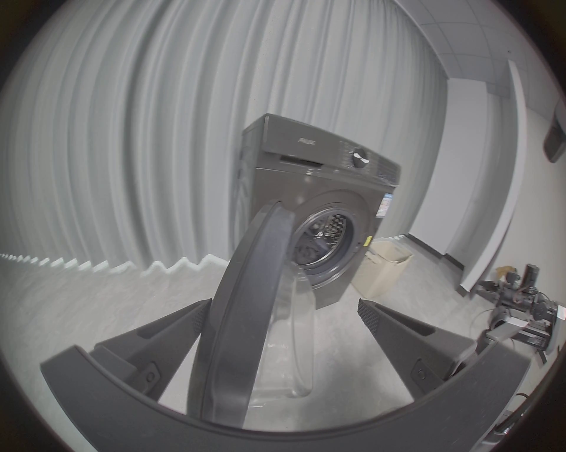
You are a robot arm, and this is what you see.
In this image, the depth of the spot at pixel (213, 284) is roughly 85.0cm.
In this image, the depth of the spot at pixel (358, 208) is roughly 53.0cm.
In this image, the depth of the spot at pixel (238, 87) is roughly 56.5cm.
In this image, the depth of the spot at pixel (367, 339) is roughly 66.0cm.
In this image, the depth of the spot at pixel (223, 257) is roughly 102.7cm.
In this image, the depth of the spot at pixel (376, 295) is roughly 96.4cm.
